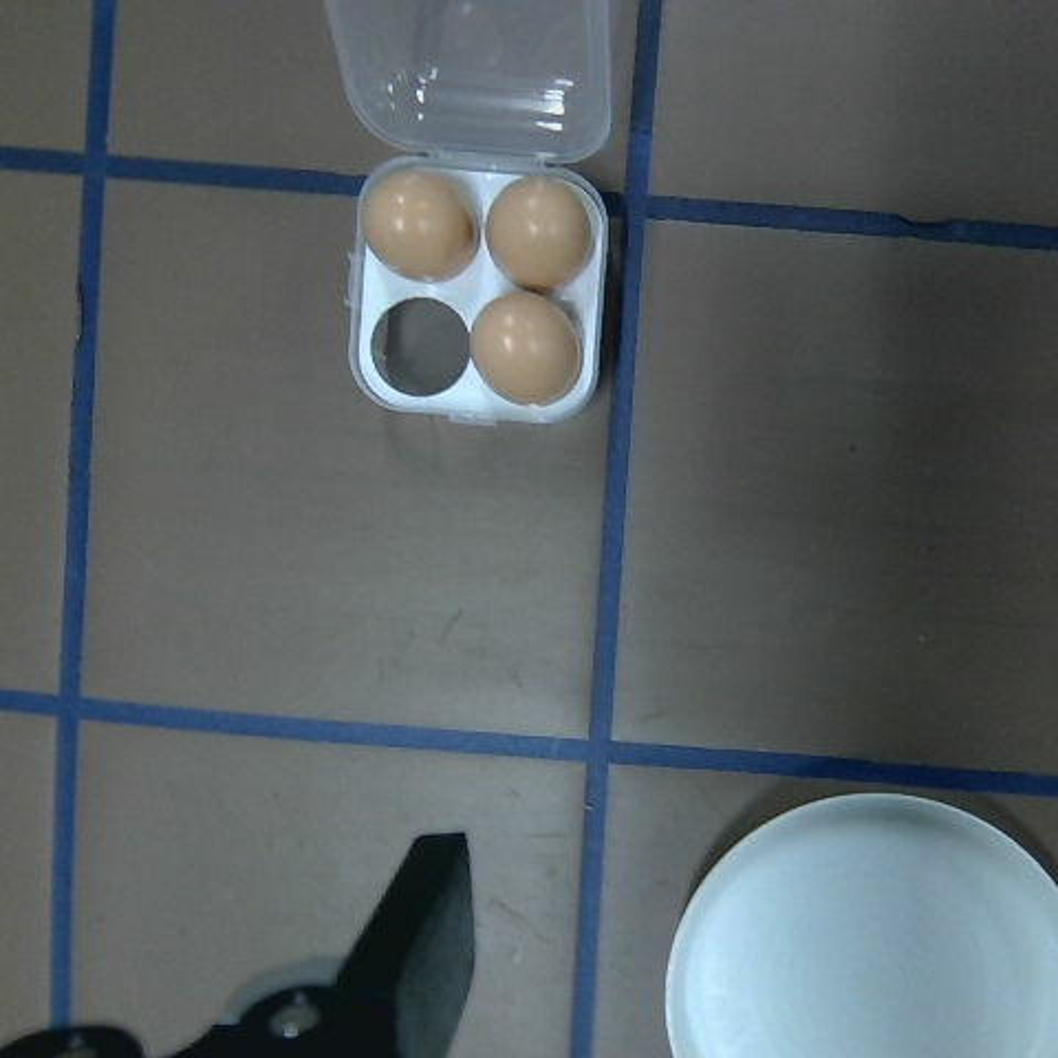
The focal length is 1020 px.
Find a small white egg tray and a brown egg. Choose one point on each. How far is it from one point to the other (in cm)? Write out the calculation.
Small white egg tray: at (378, 287), depth: about 41.3 cm
Brown egg: at (417, 225), depth: about 39.0 cm
Gap in the image plane: about 2.8 cm
Depth gap = 41.3 - 39.0 = 2.3 cm
Distance = sqrt(gap in the image plane^2 + depth gap^2) = sqrt(2.8^2 + 2.3^2) = 3.6 cm
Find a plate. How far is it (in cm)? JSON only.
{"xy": [873, 924], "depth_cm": 44.2}
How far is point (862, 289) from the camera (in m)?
0.437
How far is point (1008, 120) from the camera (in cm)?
43.2
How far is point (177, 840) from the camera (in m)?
0.456
